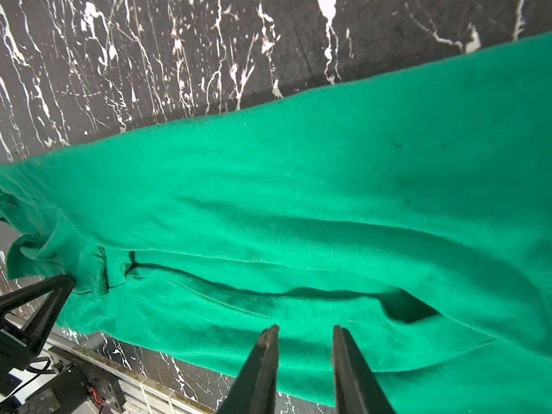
[request] camera image wise should i go up or down to be aiming at the green cloth at (425,206)
[reply] Up
[request] Estimate the left/right move needed to align the gripper with the green cloth at (425,206). (Unit: cm)
[reply] Right by 6.3 centimeters
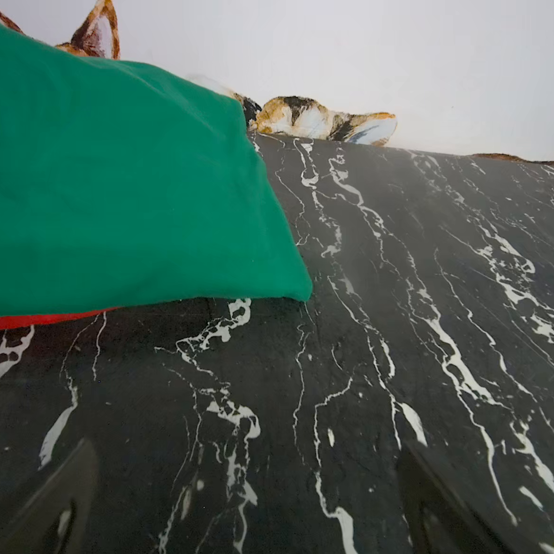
[request] camera image wise should i go up or down to be aiming at the green cloth at (98,194)
[reply] Up
[request] Estimate the left/right move needed to align the gripper with the green cloth at (98,194). (Unit: cm)
[reply] Left by 8.7 centimeters
